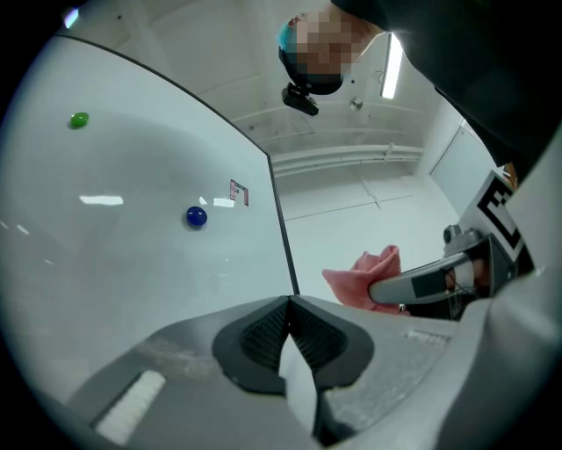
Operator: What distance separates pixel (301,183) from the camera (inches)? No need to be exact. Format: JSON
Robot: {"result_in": 85}
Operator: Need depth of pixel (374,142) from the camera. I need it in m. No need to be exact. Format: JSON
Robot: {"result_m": 2.14}
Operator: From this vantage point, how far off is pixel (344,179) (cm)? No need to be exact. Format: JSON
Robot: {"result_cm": 207}
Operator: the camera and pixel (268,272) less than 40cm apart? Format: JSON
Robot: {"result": true}
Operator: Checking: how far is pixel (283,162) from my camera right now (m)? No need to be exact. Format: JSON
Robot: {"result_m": 1.66}
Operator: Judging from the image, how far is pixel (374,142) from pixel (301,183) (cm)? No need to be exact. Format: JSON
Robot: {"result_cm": 186}
